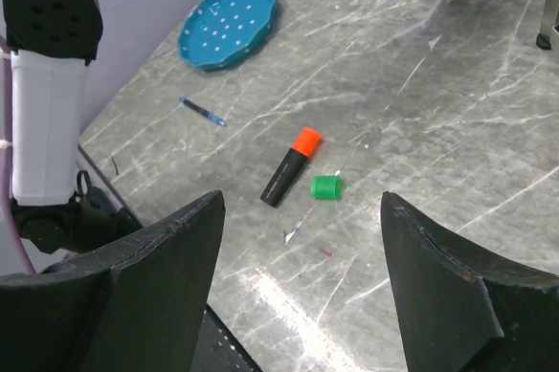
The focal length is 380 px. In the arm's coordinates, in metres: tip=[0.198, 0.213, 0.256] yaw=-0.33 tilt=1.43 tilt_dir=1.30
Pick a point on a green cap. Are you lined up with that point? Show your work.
Green cap: at (326, 187)
Going straight down, the gripper lands at: (421, 301)
Error right in the image ≈ -0.084 m
Error up in the image ≈ 0.124 m
Image right, in the arm's axes = (cos(yaw), sin(yaw)) = (cos(-0.33), sin(-0.33)) = (0.946, -0.324)
Image up, in the arm's axes = (-sin(yaw), cos(yaw)) = (0.324, 0.946)
Move = error right * image right + error up * image up = -0.084 * (0.946, -0.324) + 0.124 * (0.324, 0.946) = (-0.039, 0.145) m
Target = tip + move = (0.198, 0.213) + (-0.039, 0.145) = (0.159, 0.358) m
Distance to move = sqrt((-0.039)^2 + 0.145^2) = 0.150 m
Lined up (within 0.02 m)? 0.150 >= 0.02, so no
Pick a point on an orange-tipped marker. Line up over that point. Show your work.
Orange-tipped marker: at (288, 171)
Going straight down, the gripper lands at: (421, 301)
Error right in the image ≈ -0.132 m
Error up in the image ≈ 0.154 m
Image right, in the arm's axes = (cos(yaw), sin(yaw)) = (cos(-0.33), sin(-0.33)) = (0.946, -0.324)
Image up, in the arm's axes = (-sin(yaw), cos(yaw)) = (0.324, 0.946)
Move = error right * image right + error up * image up = -0.132 * (0.946, -0.324) + 0.154 * (0.324, 0.946) = (-0.075, 0.188) m
Target = tip + move = (0.198, 0.213) + (-0.075, 0.188) = (0.123, 0.401) m
Distance to move = sqrt((-0.075)^2 + 0.188^2) = 0.202 m
Lined up before moving (within 0.02 m)? 0.202 >= 0.02, so no
